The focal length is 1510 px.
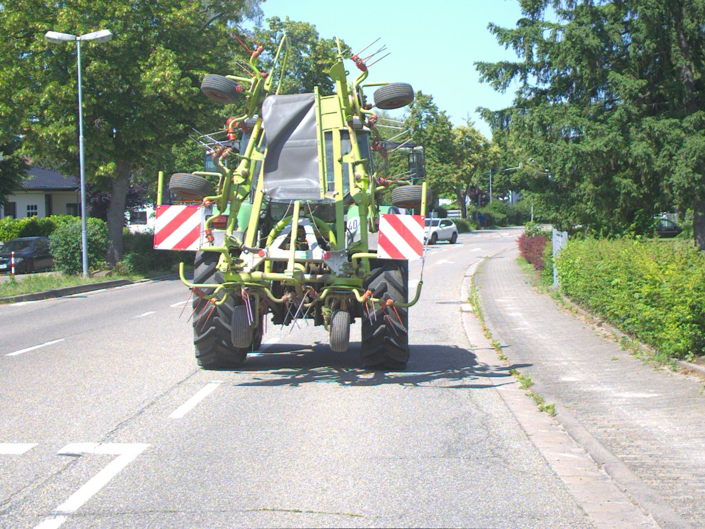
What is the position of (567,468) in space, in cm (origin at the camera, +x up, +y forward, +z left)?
(-134, 1000, -142)

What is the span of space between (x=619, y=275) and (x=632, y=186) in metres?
15.0

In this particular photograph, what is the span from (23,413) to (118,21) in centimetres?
2928

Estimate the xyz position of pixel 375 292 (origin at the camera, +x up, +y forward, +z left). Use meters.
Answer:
(-0.30, 15.73, -0.24)

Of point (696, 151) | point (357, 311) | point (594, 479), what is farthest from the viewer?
point (696, 151)

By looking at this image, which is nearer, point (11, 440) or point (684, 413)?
point (11, 440)

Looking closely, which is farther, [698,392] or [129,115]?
[129,115]

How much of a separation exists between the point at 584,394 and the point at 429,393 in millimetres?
1453

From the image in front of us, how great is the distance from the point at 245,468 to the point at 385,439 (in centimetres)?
164

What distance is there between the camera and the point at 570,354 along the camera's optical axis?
60.7 ft

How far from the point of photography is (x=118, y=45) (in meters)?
40.5

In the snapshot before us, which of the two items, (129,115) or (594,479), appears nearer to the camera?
(594,479)

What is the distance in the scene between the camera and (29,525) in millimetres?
7893

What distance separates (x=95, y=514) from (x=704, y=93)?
32.2 metres

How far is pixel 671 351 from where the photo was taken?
16640 mm

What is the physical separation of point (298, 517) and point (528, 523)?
123 cm

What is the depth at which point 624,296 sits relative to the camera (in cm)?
2056

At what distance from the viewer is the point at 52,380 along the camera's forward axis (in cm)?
1556

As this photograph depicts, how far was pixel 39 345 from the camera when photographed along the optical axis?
65.0 ft

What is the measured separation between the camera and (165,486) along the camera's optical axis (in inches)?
358

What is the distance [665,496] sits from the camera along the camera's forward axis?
869cm

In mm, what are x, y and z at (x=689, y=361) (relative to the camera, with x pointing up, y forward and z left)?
(-1005, 15764, -3526)

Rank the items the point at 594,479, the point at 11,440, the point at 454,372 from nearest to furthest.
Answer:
the point at 594,479 → the point at 11,440 → the point at 454,372
